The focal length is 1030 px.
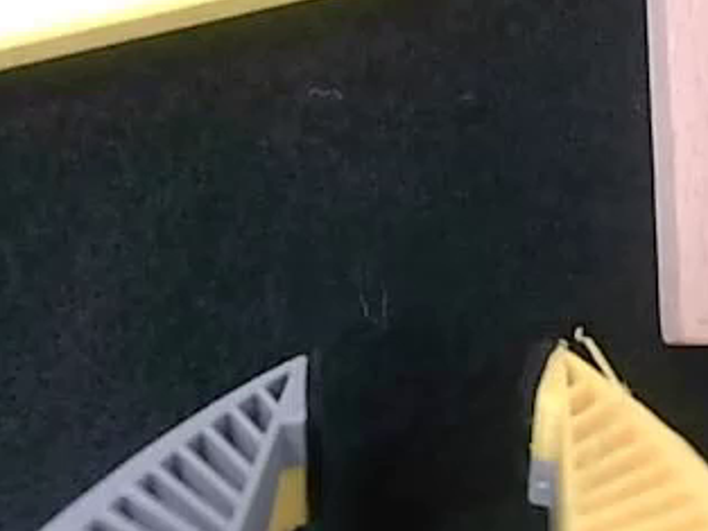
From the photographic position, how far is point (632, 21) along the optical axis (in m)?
0.141

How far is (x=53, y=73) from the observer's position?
0.462 feet

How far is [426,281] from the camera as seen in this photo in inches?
5.45

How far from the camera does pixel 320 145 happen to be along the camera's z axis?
0.140m

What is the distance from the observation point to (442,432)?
0.451 feet

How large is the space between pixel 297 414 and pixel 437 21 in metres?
0.060

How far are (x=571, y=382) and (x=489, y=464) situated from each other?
0.022m

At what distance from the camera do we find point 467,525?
0.448ft

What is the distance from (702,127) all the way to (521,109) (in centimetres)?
2.5

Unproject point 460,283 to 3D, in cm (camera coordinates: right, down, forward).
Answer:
(1.4, 0.2, 13.8)

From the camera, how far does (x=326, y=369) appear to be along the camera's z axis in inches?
5.43

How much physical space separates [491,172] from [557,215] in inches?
0.42

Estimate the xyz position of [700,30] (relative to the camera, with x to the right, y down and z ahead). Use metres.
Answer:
(0.048, -0.032, 0.140)

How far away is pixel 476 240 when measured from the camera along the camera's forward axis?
0.455 feet

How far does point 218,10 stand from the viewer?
0.463ft

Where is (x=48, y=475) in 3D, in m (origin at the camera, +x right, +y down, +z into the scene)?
(-0.040, 0.028, 0.138)

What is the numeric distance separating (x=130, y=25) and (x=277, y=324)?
4.6cm

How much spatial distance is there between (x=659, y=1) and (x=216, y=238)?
2.73 inches
